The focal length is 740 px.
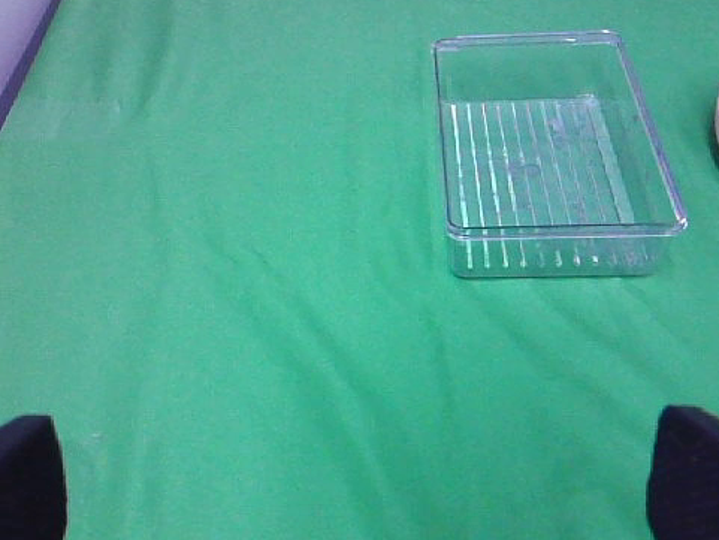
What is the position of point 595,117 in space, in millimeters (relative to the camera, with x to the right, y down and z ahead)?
(174, -112, 546)

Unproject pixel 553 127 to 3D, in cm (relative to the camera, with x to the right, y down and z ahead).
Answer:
(14.2, -10.4, 54.1)

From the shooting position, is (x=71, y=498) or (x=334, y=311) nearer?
(x=71, y=498)

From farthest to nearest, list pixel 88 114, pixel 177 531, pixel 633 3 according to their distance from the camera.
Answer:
pixel 633 3
pixel 88 114
pixel 177 531

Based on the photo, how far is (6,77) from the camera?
645mm

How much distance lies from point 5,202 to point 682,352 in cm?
44.7

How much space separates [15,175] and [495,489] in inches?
15.55

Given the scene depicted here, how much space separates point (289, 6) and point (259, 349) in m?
0.366

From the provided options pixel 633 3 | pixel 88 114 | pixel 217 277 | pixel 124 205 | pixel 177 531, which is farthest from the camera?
pixel 633 3

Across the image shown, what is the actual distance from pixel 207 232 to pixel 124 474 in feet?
0.555

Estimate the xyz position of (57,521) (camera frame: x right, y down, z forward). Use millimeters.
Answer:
(-48, 40, 118)

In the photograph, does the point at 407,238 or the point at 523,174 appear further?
the point at 523,174

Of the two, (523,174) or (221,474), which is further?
(523,174)

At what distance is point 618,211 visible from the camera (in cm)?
48.4

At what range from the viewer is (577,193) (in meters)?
0.496

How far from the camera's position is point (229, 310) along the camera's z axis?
0.445m

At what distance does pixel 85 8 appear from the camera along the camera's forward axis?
0.670 metres

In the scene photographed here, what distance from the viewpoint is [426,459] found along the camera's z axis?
1.246 feet

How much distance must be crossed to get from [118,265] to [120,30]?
10.77 inches

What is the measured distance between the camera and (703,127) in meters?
0.534

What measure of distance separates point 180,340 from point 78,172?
17.6cm

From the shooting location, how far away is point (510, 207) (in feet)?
1.609

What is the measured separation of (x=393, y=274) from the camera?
0.459 meters
